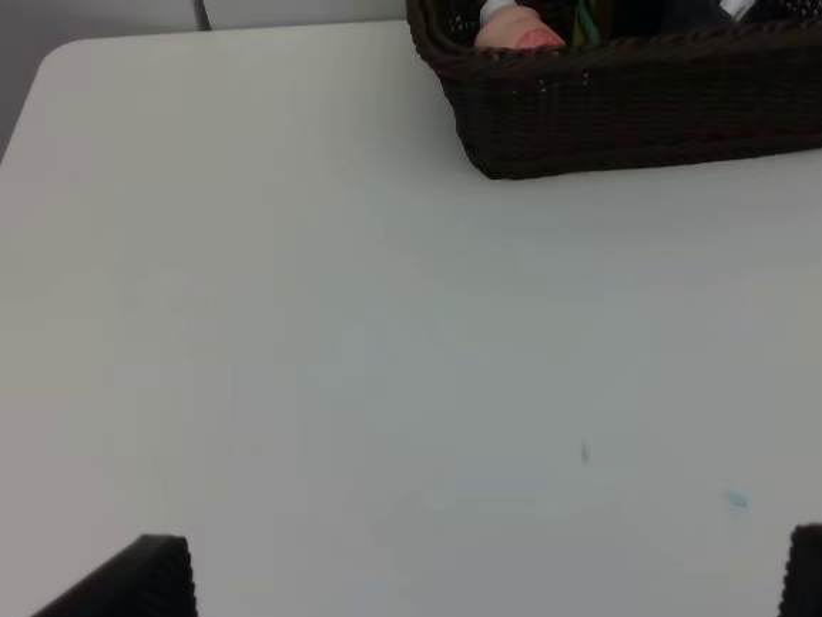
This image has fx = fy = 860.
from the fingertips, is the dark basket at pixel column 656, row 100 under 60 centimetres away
Yep
